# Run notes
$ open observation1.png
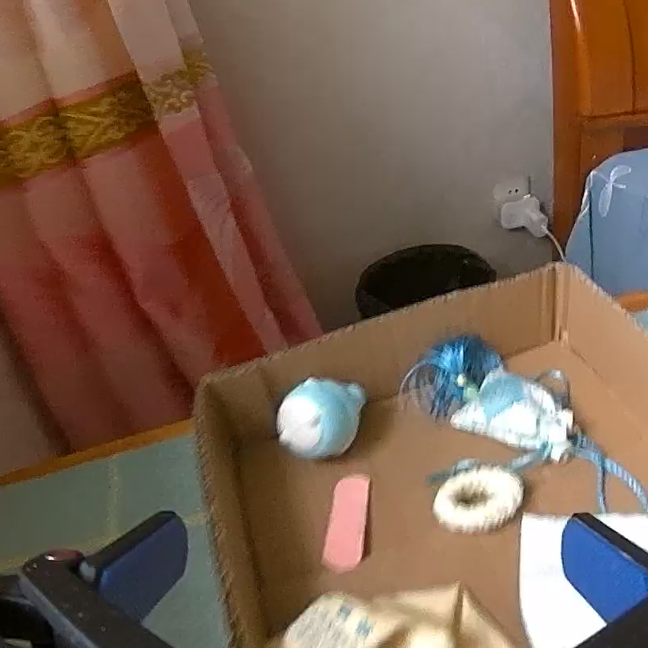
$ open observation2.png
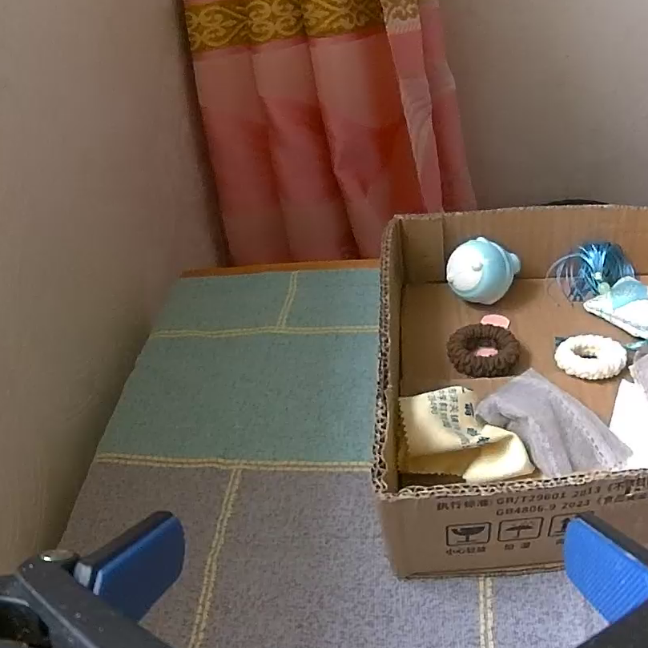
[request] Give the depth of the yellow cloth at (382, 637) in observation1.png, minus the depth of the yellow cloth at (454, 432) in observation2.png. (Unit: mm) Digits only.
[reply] -81
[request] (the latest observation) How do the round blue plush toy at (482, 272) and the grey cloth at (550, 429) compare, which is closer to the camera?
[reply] grey cloth
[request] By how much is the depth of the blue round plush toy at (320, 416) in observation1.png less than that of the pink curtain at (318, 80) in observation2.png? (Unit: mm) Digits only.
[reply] 303
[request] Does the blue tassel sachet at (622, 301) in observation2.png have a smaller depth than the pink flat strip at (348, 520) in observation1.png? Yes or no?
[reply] No.
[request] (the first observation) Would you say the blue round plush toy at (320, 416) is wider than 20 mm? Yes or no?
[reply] Yes.
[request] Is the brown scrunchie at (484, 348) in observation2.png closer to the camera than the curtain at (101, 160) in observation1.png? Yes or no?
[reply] Yes.
